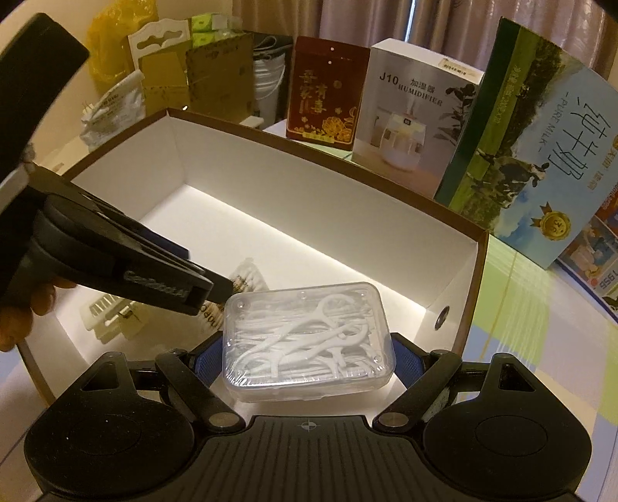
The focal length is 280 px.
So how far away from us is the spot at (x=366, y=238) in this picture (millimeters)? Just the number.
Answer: 244
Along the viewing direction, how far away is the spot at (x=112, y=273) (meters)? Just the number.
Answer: 0.086
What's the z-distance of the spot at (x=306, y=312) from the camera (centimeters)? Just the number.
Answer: 13.0
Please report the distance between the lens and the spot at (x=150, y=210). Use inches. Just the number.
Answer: 12.6
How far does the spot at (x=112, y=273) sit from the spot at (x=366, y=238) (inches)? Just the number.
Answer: 7.9
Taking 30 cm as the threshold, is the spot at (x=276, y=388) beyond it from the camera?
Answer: no
